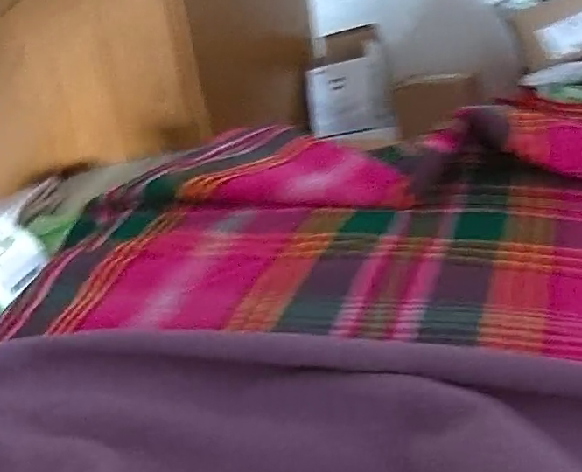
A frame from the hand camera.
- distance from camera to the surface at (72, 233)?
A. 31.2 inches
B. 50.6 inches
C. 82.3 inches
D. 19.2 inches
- D
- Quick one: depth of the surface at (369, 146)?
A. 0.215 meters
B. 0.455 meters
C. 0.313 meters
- B
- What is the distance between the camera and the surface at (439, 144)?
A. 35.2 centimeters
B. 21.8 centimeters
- A
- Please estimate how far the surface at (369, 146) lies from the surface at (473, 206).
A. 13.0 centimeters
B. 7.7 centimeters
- A
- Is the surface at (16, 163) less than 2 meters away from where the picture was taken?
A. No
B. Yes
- B
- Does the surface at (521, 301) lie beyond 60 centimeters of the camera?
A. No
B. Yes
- A
